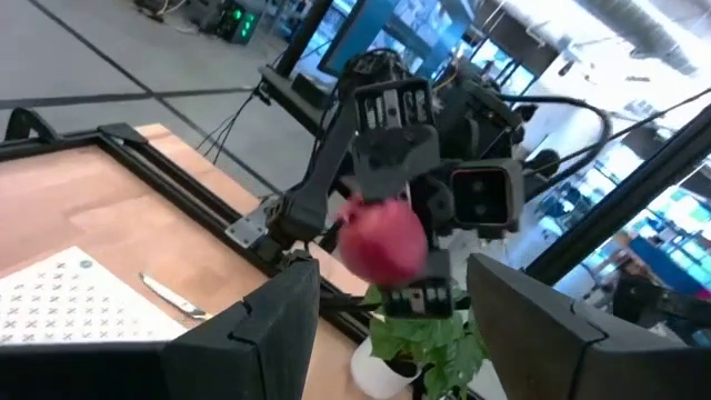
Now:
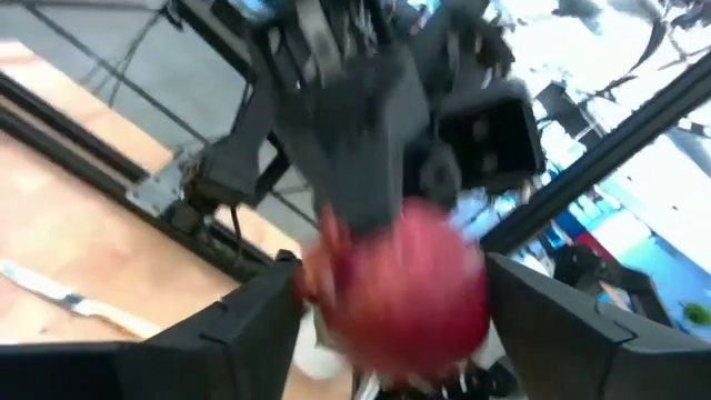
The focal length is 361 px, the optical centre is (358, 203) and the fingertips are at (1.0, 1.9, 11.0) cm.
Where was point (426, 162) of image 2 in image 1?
[433, 195]
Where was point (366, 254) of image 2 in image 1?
[367, 212]
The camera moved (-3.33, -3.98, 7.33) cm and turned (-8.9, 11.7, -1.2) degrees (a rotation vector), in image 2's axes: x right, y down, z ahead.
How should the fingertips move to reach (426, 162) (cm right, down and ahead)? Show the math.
Match in image 1: (433, 195)
Lens distortion: small
Corrected for the turn = (433, 195) rotated by (8.9, -11.7, 1.2) degrees = (359, 140)
Shift in x = 359 − 426 = -67 px
Pixels from centre = 359 − 358 = 1 px
Depth = (focal length × move right − pixels from centre × move ahead) ÷ shift = (361 × (-3.33) − 1 × 7.33) ÷ (-67) = (-1202.13 − 7.33) ÷ (-67) = -1209.46 ÷ (-67) = 18.1 cm
Right of the camera = (x − centre x) × depth ÷ focal length = (426 − 358) × 18.1 ÷ 361 = 3.4 cm
Down from the camera = (y − centre y) × depth ÷ focal length = (162 − 203) × 18.1 ÷ 361 = -2.1 cm
Offset = (right, down, depth) − fingertips = (3.4, -2.1, 18.1) − (1.0, 1.9, 11.0) = (2.4, -4.0, 7.1) cm
Would the fingertips close on that exact spot? no
